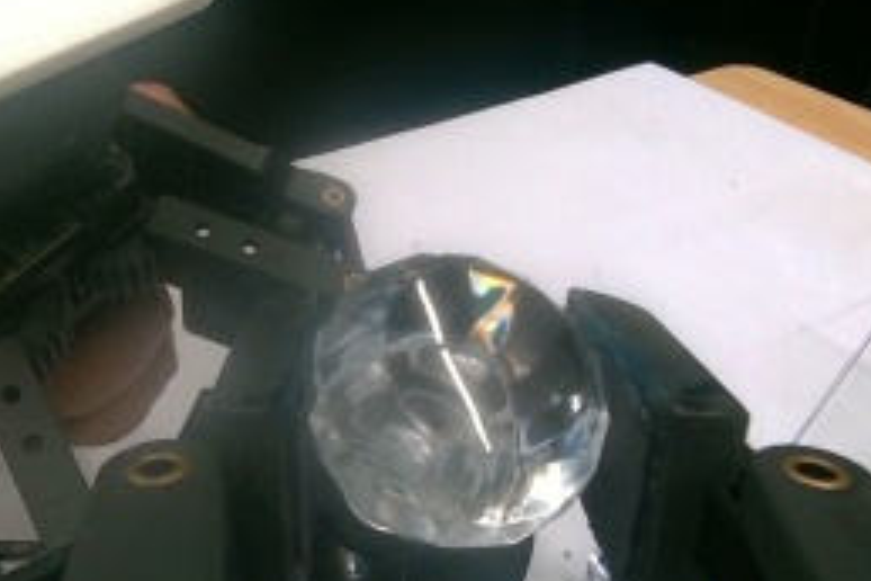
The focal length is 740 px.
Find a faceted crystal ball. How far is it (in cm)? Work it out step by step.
Pixel: (457, 410)
Edges: (315, 401), (602, 401)
Apparent span = 602 − 315 = 287 px
Physical span ≈ 3.5 cm
Distance = focal length × physical span / apparent span = 740 × 3.5 / 287 = 9.0 cm
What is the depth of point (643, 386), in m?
0.082
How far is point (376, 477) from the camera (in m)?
0.086
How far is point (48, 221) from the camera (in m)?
0.138
